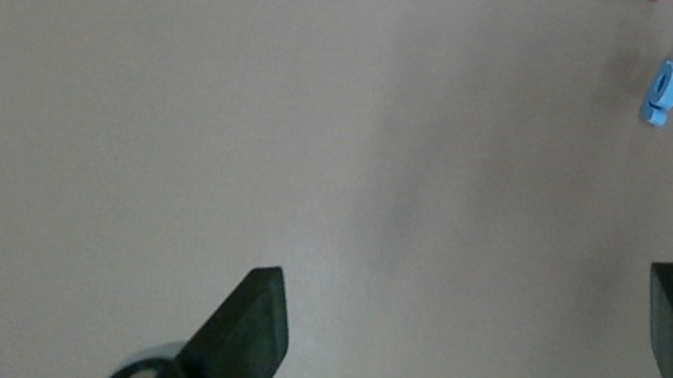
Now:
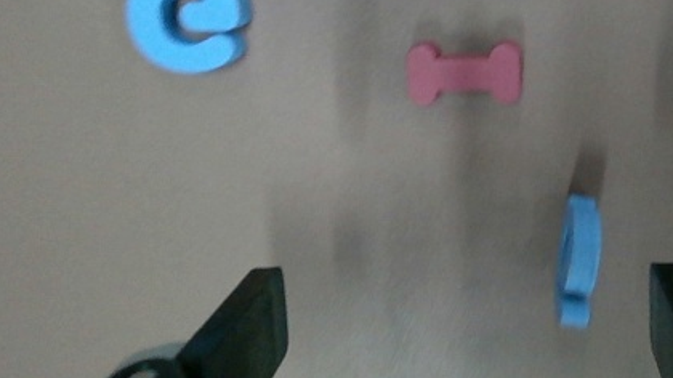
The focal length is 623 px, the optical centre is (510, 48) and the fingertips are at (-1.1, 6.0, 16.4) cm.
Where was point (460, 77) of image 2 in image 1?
out of view
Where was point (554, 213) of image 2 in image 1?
[652, 68]
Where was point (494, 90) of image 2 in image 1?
out of view
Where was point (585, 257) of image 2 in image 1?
out of view
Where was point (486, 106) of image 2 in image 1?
out of view
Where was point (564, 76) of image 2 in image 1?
out of view
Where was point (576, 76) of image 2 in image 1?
out of view
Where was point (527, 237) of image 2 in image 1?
[632, 78]
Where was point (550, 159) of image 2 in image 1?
[661, 38]
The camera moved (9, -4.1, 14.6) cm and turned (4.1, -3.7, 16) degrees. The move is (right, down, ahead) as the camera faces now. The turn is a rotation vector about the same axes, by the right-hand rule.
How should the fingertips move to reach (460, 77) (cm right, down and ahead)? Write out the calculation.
In image 1: out of view, so can't triangulate
Depth by eye ≈ 17.6 cm
Right of the camera = (x − centre x) × depth ÷ focal length = (460 − 510) × 17.6 ÷ 623 = -1.4 cm
Down from the camera = (y − centre y) × depth ÷ focal length = (77 − 48) × 17.6 ÷ 623 = 0.8 cm
Offset = (right, down, depth) − fingertips = (-1.4, 0.8, 17.6) − (-1.1, 6.0, 16.4) = (-0.3, -5.2, 1.2) cm
Between the fingers? no
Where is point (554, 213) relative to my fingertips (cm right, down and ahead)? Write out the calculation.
In image 1: (652, 68)
Lens distortion: small
With the camera's turn undone = (652, 68) rotated by (-4.1, 3.7, -16) degrees = (701, 66)
Shift in x = 701 − 554 = 147 px
Pixels from centre = 701 − 510 = 191 px
Depth = (focal length × move right − pixels from centre × move ahead) ÷ shift = (623 × 9 − 191 × 14.6) ÷ 147 = (5607 − 2788.6) ÷ 147 = 2818.4 ÷ 147 = 19.2 cm
Right of the camera = (x − centre x) × depth ÷ focal length = (554 − 510) × 19.2 ÷ 623 = 1.4 cm
Down from the camera = (y − centre y) × depth ÷ focal length = (213 − 48) × 19.2 ÷ 623 = 5.1 cm
Offset = (right, down, depth) − fingertips = (1.4, 5.1, 19.2) − (-1.1, 6.0, 16.4) = (2.5, -0.9, 2.8) cm
Between the fingers? no
